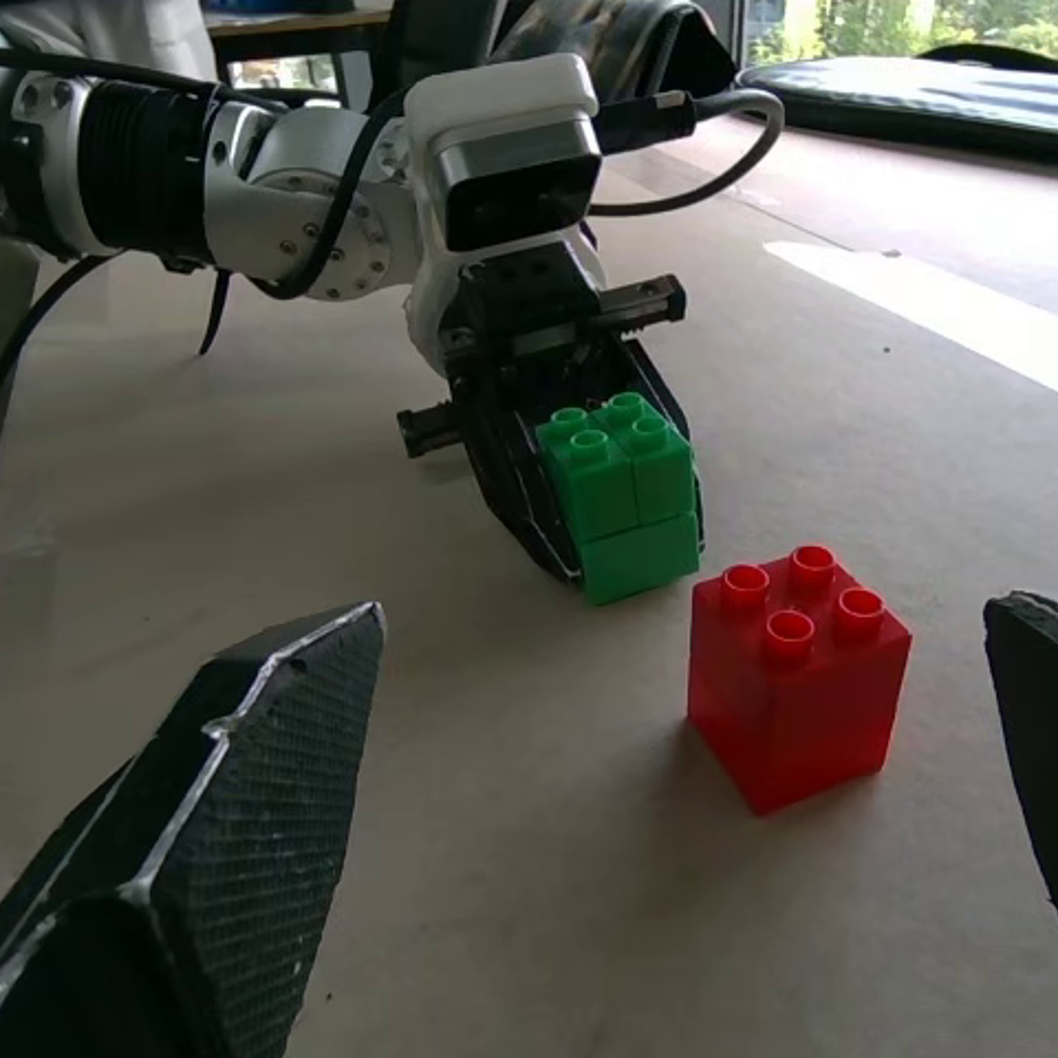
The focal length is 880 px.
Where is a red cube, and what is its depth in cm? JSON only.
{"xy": [799, 651], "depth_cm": 15.5}
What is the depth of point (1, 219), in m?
0.313
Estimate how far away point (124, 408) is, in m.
0.321
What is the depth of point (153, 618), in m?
0.228
